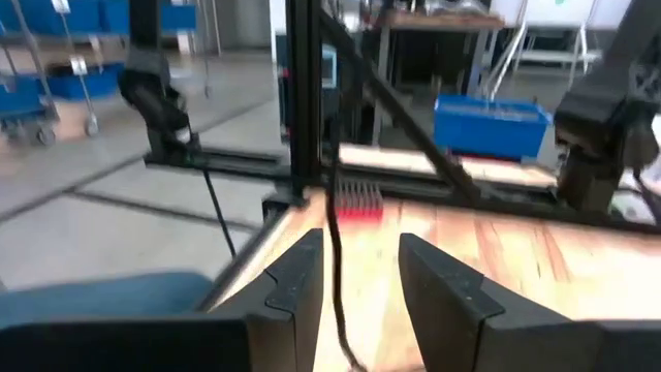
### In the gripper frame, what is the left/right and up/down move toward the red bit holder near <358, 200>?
Right by 23 mm, down by 109 mm

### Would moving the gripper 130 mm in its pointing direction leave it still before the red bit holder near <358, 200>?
Yes

